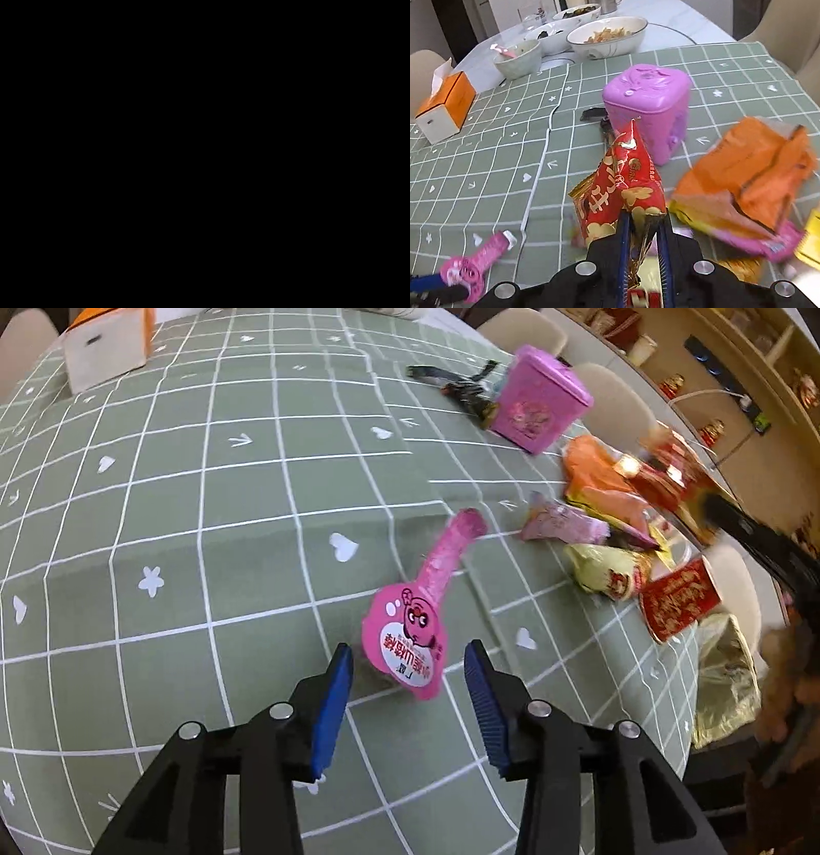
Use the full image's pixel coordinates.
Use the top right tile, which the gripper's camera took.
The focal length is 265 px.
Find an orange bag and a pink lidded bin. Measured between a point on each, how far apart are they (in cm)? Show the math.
Orange bag: pixel (752, 172), depth: about 23.4 cm
Pink lidded bin: pixel (648, 109), depth: about 25.0 cm
Difference across the image: about 11.6 cm
Depth difference = 25.0 - 23.4 = 1.6 cm
Distance = sqrt(difference across the image^2 + depth difference^2) = sqrt(11.6^2 + 1.6^2) = 11.7 cm
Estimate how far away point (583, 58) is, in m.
0.518
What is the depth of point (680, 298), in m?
0.066
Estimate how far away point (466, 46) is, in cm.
297.8
